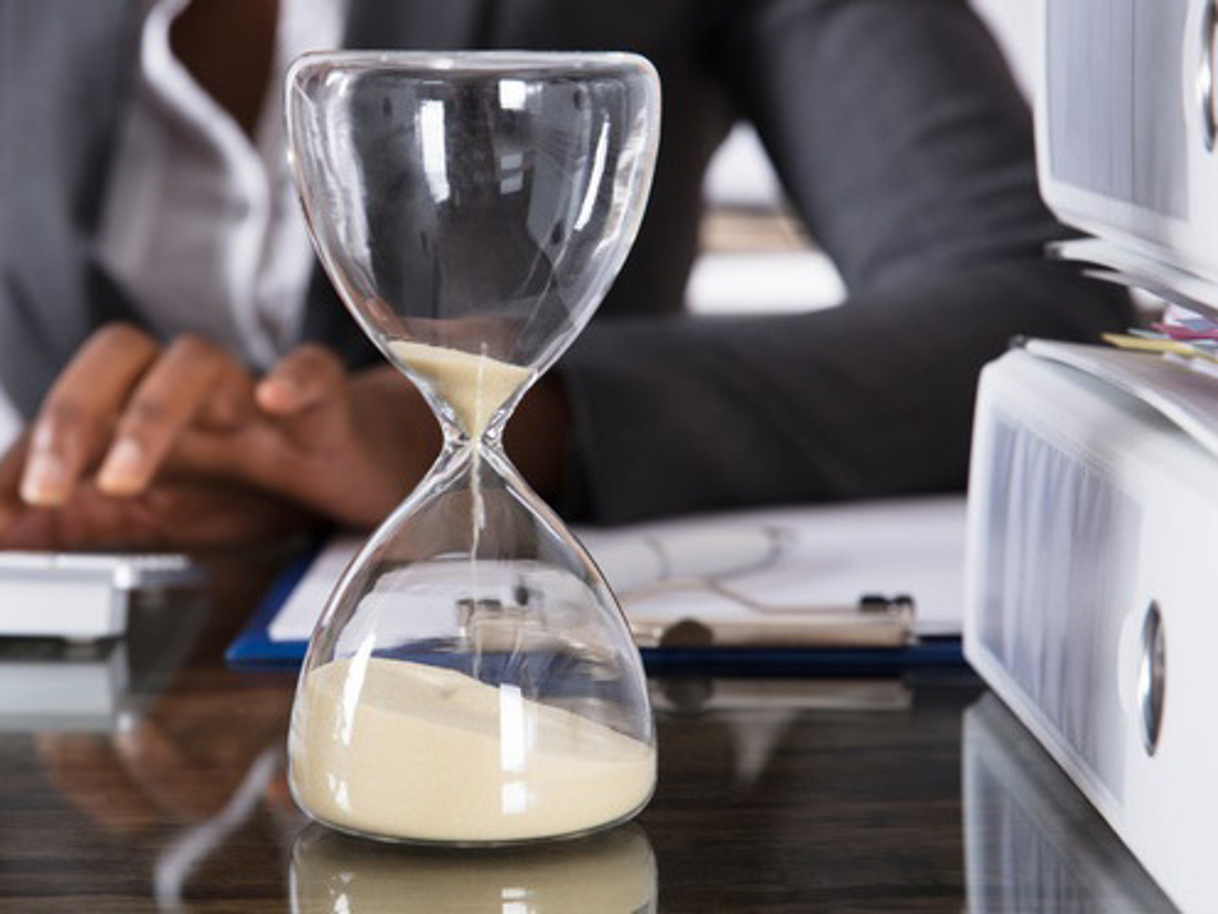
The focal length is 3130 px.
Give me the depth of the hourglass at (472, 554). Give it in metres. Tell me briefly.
From the lens, the hourglass at (472, 554) is about 0.606 metres away.
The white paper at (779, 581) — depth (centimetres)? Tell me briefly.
The white paper at (779, 581) appears at a camera distance of 82.9 centimetres.
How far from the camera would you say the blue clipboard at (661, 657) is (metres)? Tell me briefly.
Relative to the camera, the blue clipboard at (661, 657) sits at a depth of 0.750 metres.
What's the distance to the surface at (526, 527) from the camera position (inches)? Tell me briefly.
The camera sees the surface at (526, 527) at a depth of 24.1 inches.
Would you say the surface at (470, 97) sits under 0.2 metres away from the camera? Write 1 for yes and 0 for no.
0
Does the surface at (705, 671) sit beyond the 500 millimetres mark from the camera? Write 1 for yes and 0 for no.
1
